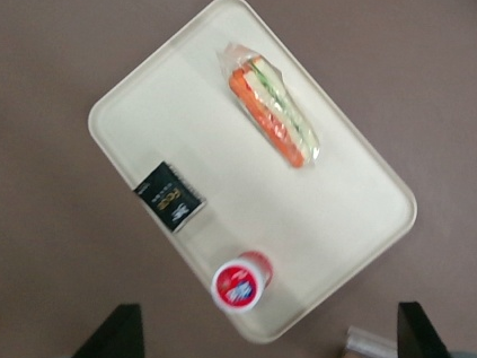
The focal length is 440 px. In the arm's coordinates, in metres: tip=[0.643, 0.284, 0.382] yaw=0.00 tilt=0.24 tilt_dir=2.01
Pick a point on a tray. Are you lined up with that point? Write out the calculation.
Tray: at (325, 218)
Spot straight below the gripper: (328, 226)
Error right in the picture ~ -0.004 m
Error up in the picture ~ 0.010 m
Picture right, in the arm's axes = (cos(yaw), sin(yaw)) = (cos(0.00), sin(0.00)) = (1.000, 0.000)
Picture up, in the arm's axes = (-sin(yaw), cos(yaw)) = (0.000, 1.000)
Move = error right * picture right + error up * picture up = -0.004 * (1.000, 0.000) + 0.010 * (0.000, 1.000) = (-0.004, 0.010) m
Target = tip + move = (0.643, 0.284) + (-0.004, 0.010) = (0.639, 0.294) m
Length of the move = sqrt((-0.004)**2 + 0.010**2) = 0.011 m
Lined up (within 0.02 m)? 0.011 < 0.02, so yes
